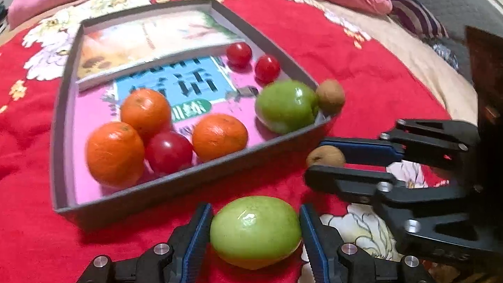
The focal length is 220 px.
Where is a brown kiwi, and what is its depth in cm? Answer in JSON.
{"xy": [330, 96], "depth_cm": 15.9}
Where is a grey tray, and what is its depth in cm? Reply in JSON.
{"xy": [192, 173], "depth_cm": 11.6}
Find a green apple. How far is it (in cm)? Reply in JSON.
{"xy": [286, 105], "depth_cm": 15.3}
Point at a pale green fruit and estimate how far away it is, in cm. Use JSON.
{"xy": [255, 232], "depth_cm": 9.6}
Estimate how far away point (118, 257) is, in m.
0.102
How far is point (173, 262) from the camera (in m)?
0.071
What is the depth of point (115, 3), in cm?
28.5
